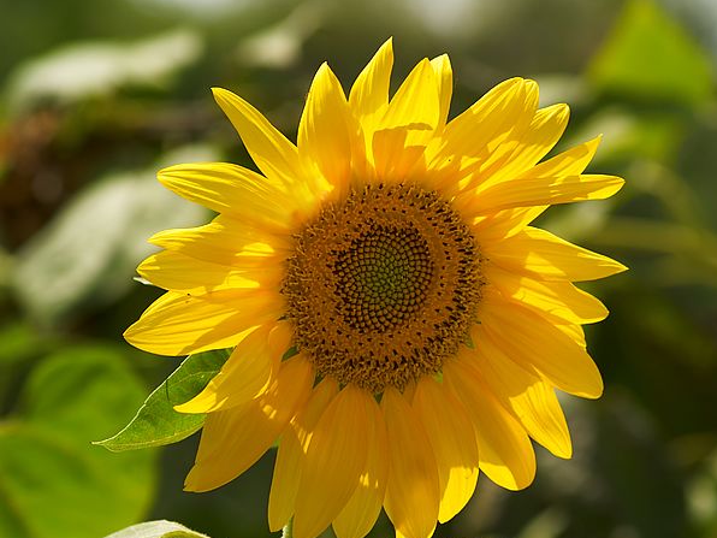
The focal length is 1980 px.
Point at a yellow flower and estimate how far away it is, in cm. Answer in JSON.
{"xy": [380, 297], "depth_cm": 62.9}
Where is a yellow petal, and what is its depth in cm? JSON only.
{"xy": [201, 321], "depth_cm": 57.3}
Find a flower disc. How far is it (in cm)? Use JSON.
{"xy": [384, 287], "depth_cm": 63.2}
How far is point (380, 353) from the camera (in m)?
0.61
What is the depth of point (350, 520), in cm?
58.3
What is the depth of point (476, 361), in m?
0.62
